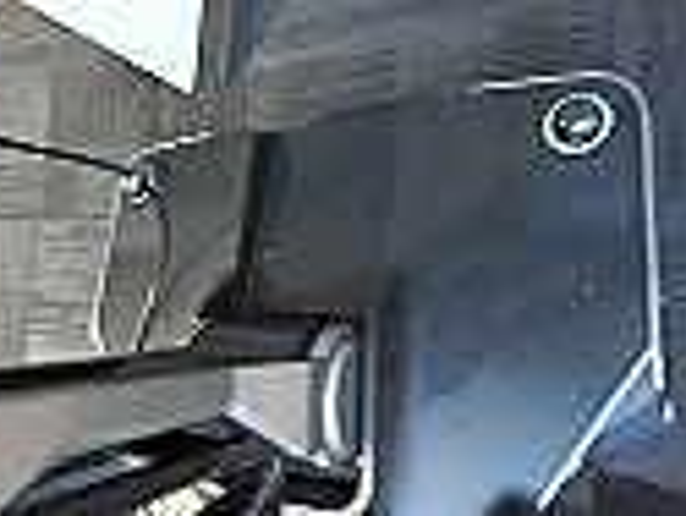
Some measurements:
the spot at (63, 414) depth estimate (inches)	8.7
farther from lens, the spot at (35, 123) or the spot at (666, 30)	spot at (35, 123)
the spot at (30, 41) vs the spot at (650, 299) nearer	spot at (650, 299)
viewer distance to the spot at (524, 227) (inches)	17.0
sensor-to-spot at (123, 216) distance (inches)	26.6
